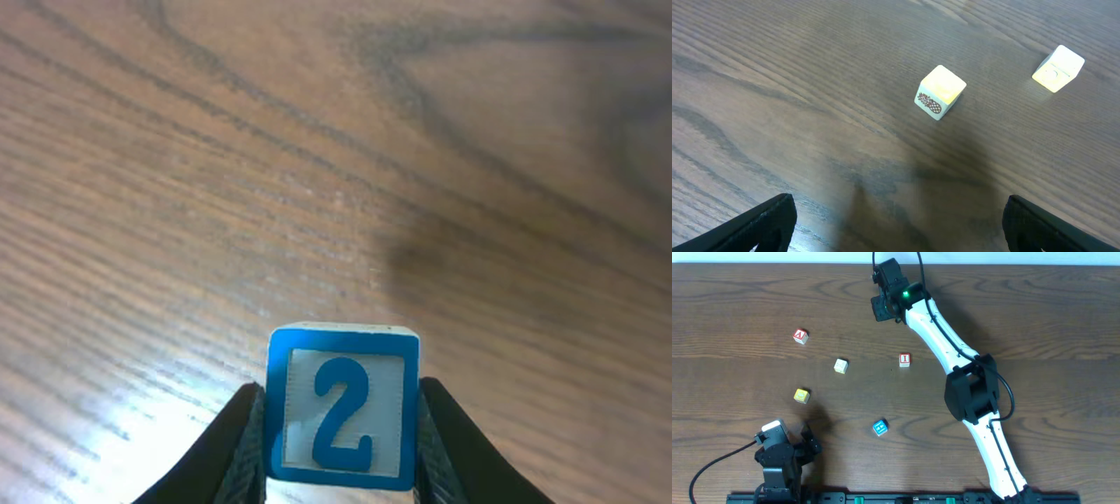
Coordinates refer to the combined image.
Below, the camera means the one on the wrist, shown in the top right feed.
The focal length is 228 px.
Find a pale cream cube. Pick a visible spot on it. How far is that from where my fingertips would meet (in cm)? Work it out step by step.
Where the fingertips would meet: pixel (895, 206), depth ≈ 9.5 cm
Pale cream cube: pixel (1058, 68), depth ≈ 21.9 cm
Forward = object depth - fingertip depth = 21.9 - 9.5 = 12.4 cm
Right of the fingertips ≈ 15.8 cm
Down from the fingertips ≈ -9.0 cm
Straight-line distance = √(forward² + right² + down²) = √(12.4² + 15.8² + (-9.0)²) = 22.0 cm
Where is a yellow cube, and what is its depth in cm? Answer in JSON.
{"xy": [940, 91], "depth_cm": 18.2}
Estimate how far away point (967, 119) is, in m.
0.211
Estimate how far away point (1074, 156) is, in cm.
21.0
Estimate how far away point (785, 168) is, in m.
0.170
